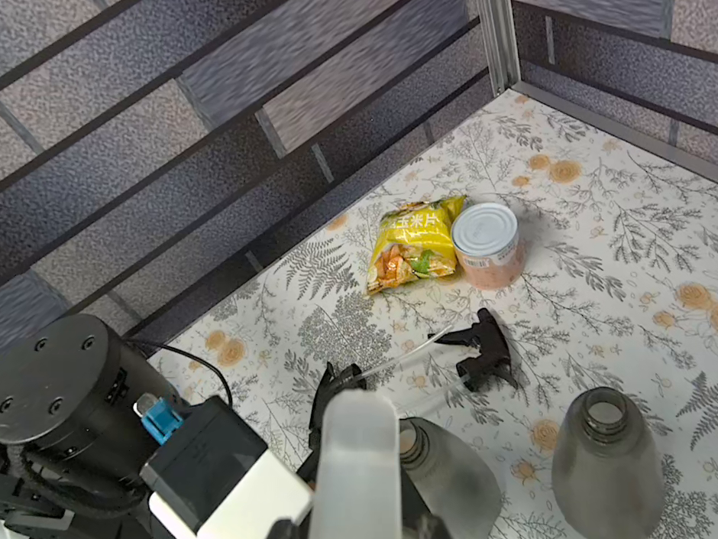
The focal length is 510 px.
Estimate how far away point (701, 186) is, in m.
0.58
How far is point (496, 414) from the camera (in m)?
0.51
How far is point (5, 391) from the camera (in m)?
0.22
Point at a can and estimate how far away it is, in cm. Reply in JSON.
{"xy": [485, 229], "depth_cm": 57.6}
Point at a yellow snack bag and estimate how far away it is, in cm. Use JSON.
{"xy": [414, 252], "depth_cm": 62.0}
